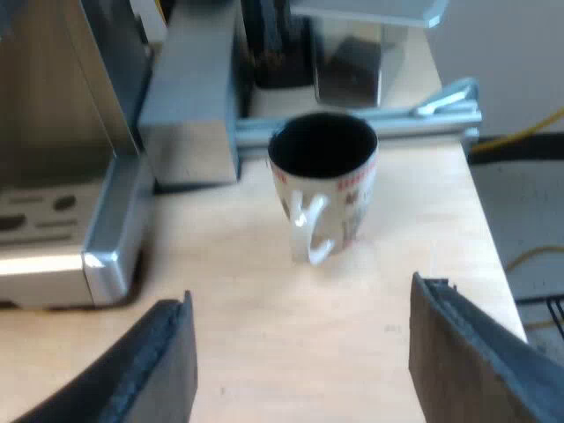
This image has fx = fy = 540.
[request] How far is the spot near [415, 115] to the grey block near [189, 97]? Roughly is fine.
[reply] ~9in
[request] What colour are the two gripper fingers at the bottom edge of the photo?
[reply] The gripper fingers are black.
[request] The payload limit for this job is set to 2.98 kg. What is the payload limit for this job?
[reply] 2.98 kg
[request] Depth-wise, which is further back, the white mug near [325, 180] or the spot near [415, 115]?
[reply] the spot near [415, 115]
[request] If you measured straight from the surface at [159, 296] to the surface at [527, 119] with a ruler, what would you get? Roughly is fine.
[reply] ~54in
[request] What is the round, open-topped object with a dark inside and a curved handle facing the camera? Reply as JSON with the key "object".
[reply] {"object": "mug"}
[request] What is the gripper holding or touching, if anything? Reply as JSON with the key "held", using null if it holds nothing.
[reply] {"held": null}
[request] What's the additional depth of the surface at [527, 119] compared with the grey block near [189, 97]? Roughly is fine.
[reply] ~40in
